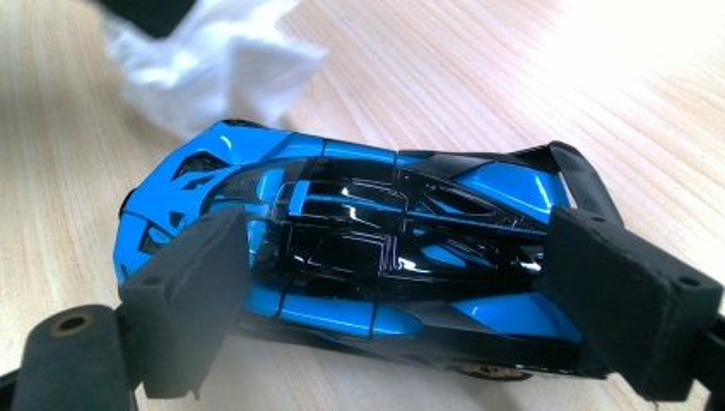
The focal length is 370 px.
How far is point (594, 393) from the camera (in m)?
0.109
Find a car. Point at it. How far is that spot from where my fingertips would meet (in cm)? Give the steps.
Where the fingertips would meet: pixel (391, 226), depth: about 11.2 cm
Car: pixel (395, 235), depth: about 9.8 cm
Ahead = object depth - fingertip depth = 9.8 - 11.2 = -1.4 cm
Right of the fingertips: about 0.0 cm
Down from the fingertips: about 0.2 cm
Distance = sqrt(ahead^2 + right^2 + down^2) = sqrt((-1.4)^2 + 0.0^2 + 0.2^2) = 1.4 cm
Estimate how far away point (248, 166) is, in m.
0.119
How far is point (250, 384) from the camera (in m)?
0.108
